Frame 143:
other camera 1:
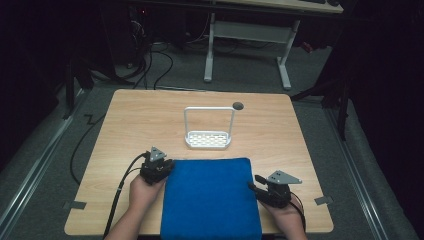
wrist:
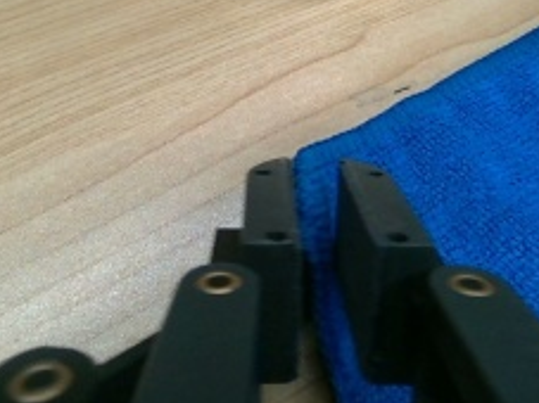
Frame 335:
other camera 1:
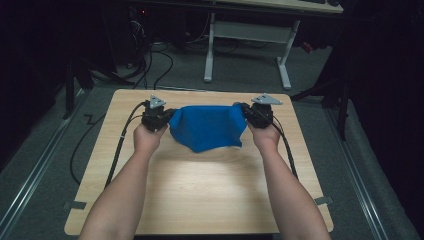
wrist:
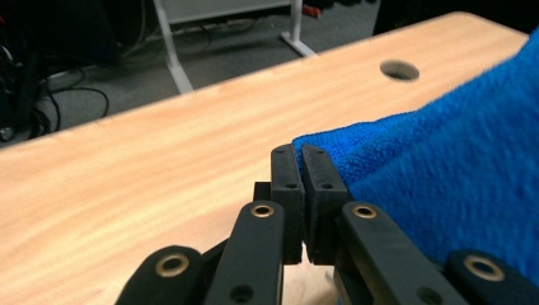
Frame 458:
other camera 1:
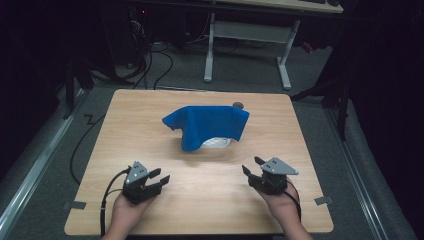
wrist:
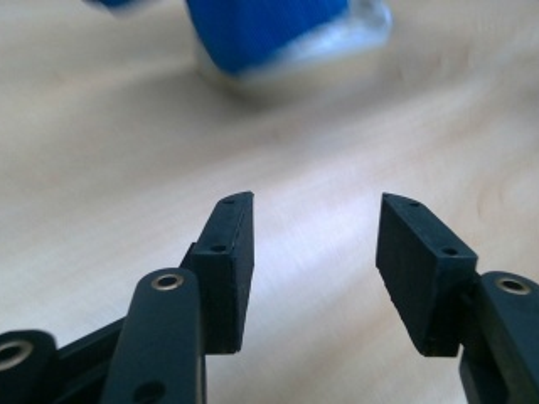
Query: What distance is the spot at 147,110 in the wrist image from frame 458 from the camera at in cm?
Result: Roughly 23.4 cm.
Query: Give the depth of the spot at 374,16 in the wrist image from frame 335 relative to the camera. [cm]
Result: Roughly 207.2 cm.
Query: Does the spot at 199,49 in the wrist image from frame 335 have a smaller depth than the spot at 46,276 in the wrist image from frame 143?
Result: No.
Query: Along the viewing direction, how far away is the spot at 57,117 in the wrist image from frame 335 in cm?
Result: Roughly 123.0 cm.
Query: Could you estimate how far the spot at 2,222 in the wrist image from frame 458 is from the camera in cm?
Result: Roughly 17.1 cm.
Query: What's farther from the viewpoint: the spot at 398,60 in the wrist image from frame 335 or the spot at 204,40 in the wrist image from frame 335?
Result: The spot at 204,40 in the wrist image from frame 335.
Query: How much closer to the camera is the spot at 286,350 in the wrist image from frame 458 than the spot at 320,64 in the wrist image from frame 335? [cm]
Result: 21.6 cm.
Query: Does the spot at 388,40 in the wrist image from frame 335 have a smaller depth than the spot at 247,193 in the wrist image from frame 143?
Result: No.
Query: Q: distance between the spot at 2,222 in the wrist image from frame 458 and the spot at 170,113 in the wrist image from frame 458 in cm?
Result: Roughly 10.9 cm.
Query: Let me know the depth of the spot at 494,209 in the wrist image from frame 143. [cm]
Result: Roughly 10.1 cm.
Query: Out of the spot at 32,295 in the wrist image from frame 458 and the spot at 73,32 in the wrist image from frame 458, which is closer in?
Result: The spot at 32,295 in the wrist image from frame 458.
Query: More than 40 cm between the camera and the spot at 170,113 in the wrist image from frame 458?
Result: No.
